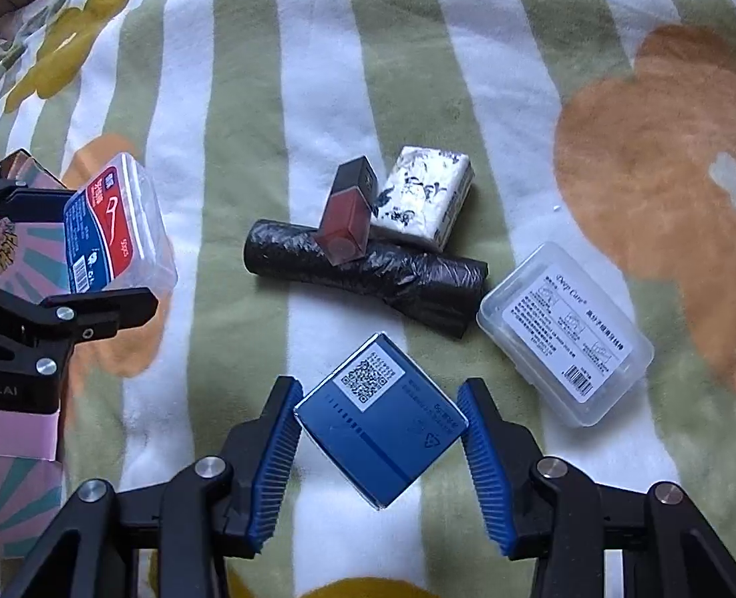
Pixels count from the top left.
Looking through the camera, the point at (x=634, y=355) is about 172 mm away.
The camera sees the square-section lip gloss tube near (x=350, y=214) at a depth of 218 mm.
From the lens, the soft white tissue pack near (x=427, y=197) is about 229 mm away.
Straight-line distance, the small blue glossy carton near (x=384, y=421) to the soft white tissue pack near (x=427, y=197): 157 mm.
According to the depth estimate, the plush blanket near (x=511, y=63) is 253 mm from the camera.
